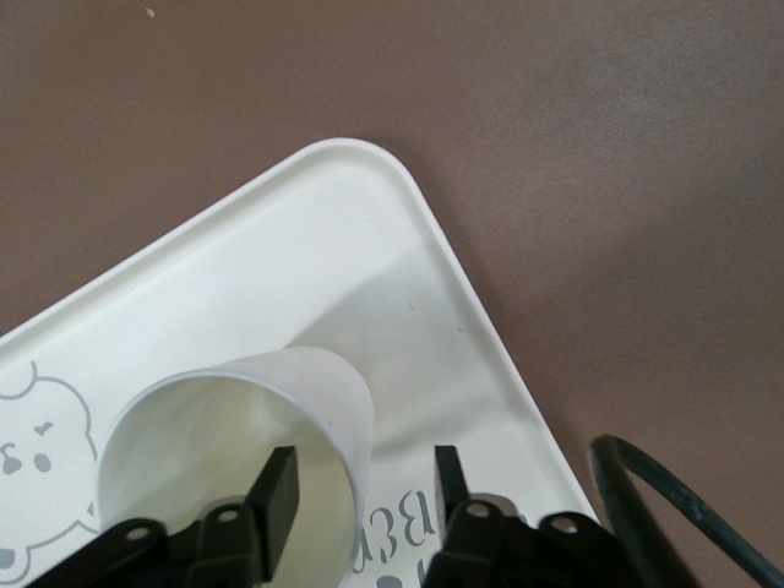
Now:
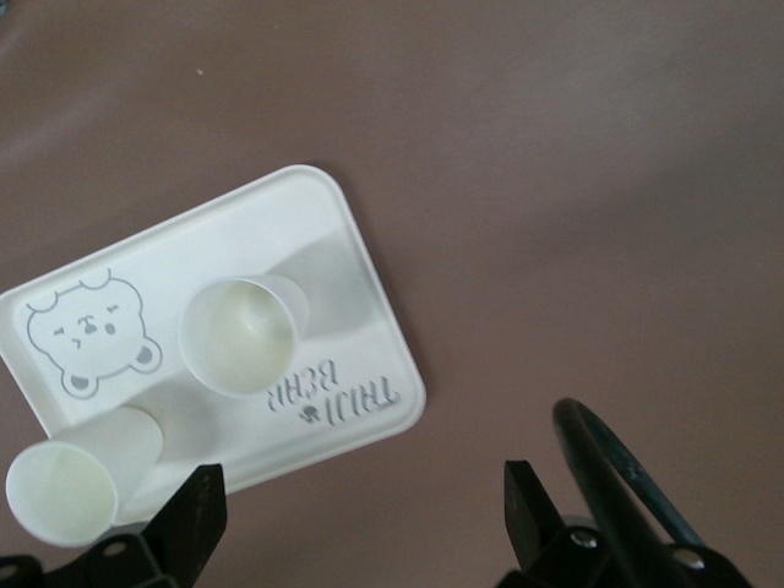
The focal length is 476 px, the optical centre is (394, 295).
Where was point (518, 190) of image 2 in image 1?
[756, 134]
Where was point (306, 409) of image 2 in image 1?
[382, 582]
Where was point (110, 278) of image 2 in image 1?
[36, 378]
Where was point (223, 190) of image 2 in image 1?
[206, 207]
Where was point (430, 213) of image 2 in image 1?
[583, 201]
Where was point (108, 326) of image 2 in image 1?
[39, 458]
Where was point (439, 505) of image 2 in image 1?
out of view
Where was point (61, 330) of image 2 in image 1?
out of view
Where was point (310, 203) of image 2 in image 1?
[358, 210]
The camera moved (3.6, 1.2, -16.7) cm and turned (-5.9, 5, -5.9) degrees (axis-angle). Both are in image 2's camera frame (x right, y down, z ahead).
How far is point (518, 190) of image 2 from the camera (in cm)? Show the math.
Same point in image 1: (756, 134)
Lens distortion: small
With the camera's turn undone = (756, 134) rotated by (5.9, -5, 5.9) degrees = (722, 125)
Shift in x = 722 - 518 = 204 px
Pixels from centre = 722 - 394 = 328 px
Depth = (focal length * move right - pixels from centre * move ahead) / shift = (476 * 3.6 - 328 * (-16.7)) / 204 = (1713.6 - (-5477.6)) / 204 = 7191.2 / 204 = 35.3 cm
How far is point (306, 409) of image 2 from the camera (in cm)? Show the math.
Same point in image 1: (382, 582)
Lens distortion: small
With the camera's turn undone = (382, 582) rotated by (5.9, -5, 5.9) degrees = (316, 516)
Shift in y = 516 - 409 = 107 px
Pixels from centre = 516 - 295 = 221 px
Depth = (focal length * move down - pixels from centre * move ahead) / shift = (476 * 1.2 - 221 * (-16.7)) / 107 = (571.2 - (-3690.7)) / 107 = 4261.9 / 107 = 39.8 cm
